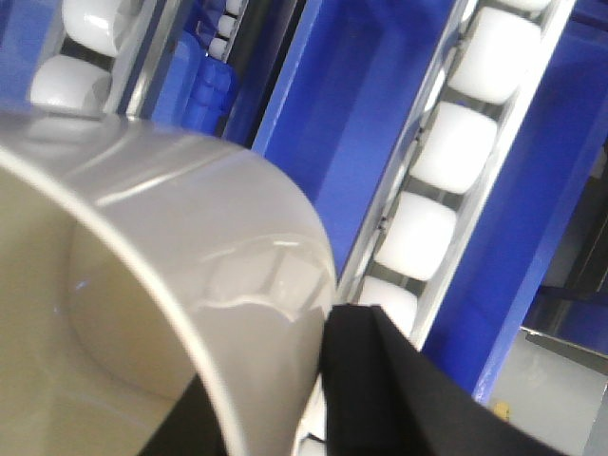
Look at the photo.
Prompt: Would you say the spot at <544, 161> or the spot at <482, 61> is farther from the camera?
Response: the spot at <544, 161>

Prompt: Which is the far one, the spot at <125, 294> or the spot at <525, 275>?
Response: the spot at <525, 275>

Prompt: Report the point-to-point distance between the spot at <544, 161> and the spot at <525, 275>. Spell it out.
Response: six inches

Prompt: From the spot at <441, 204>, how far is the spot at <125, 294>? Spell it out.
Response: five inches

